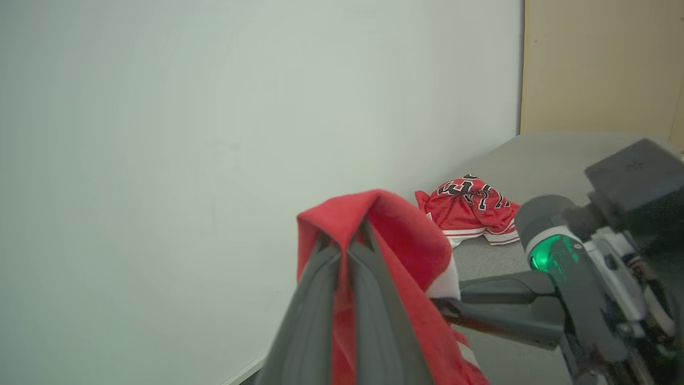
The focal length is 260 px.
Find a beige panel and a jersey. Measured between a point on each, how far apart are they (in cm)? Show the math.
Beige panel: at (599, 64), depth ≈ 92.0 cm
Jersey: at (471, 205), depth ≈ 48.9 cm
Difference in the image plane ≈ 89.6 cm
Depth difference = 92.0 - 48.9 = 43.1 cm
Total distance = √(difference in the image plane² + depth difference²) = √(89.6² + 43.1²) = 99.4 cm
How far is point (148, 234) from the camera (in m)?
0.464
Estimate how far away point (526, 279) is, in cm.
16.9
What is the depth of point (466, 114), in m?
1.053
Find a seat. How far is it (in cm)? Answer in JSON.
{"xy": [550, 161], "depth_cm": 78.7}
